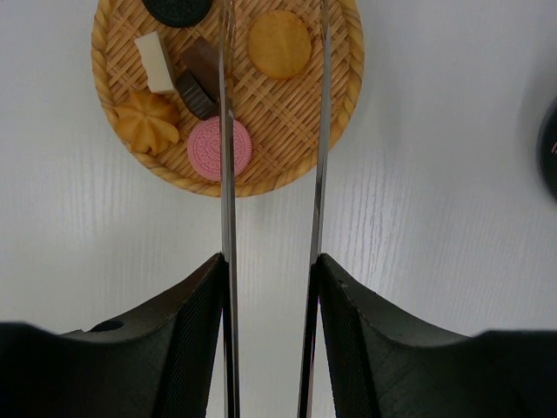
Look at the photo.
What's the camera depth reading for the spot at pixel (226,197)? Around 9.3 inches.
How far away from the viewer does the food at pixel (215,148) sit? Around 9.0 inches.
Need depth of the spot at pixel (533,246) from the camera. Around 10.3 inches.
Checking: how far is the woven mat at pixel (344,78) from the food at pixel (215,148)? Around 3.8 inches.
Does the spot at pixel (210,234) or the woven mat at pixel (344,78) sit farther from the camera? The spot at pixel (210,234).
What distance is the spot at pixel (246,28) from the camera at? Around 8.9 inches.
